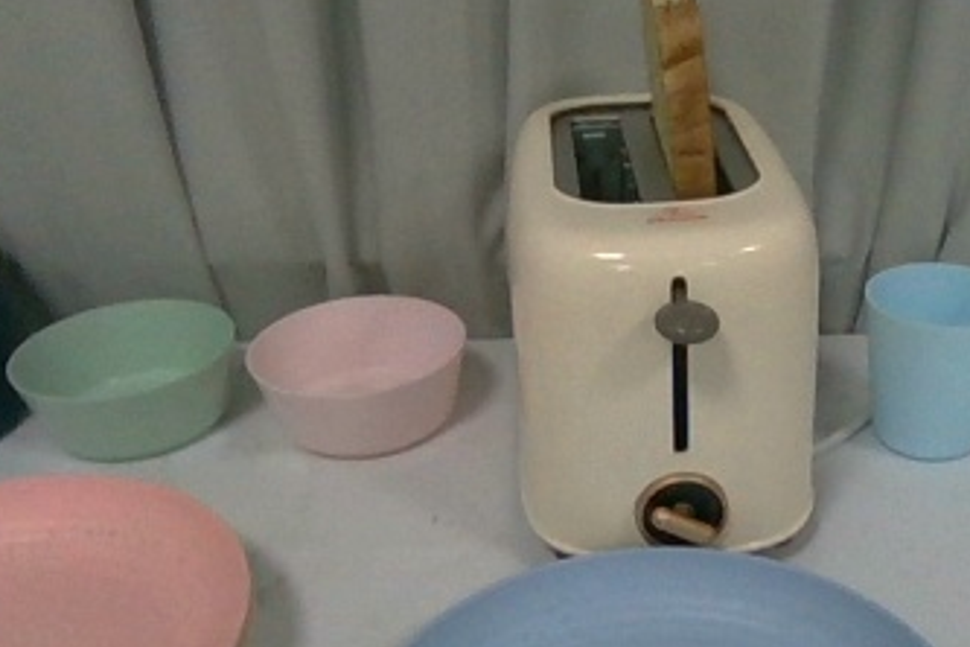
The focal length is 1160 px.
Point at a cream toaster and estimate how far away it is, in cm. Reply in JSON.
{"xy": [662, 310], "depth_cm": 44.6}
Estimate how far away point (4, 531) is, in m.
0.537
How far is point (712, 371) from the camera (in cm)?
47.1
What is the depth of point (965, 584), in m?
0.520
